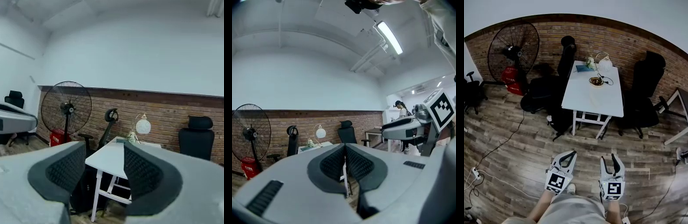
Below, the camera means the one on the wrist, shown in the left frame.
Prompt: Give me the depth of the spot at pixel (68, 73). Give it in metres. Answer in JSON.
Response: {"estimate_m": 1.73}

Prompt: quick q: the table at pixel (107, 159) under 1m from the cam? Answer in JSON.
Response: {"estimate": true}

Prompt: Is the spot at pixel (36, 49) less than 1m away from where the picture was taken? Answer in JSON.
Response: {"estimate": false}

Prompt: Compute the norm of the vector from the spot at pixel (66, 54) to the spot at pixel (68, 73). Give it in metres. Answer in JSON.
Response: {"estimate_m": 0.49}

Prompt: At what distance from the camera does the spot at pixel (44, 12) appear (metres)? Answer in JSON.
Response: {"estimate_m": 1.32}

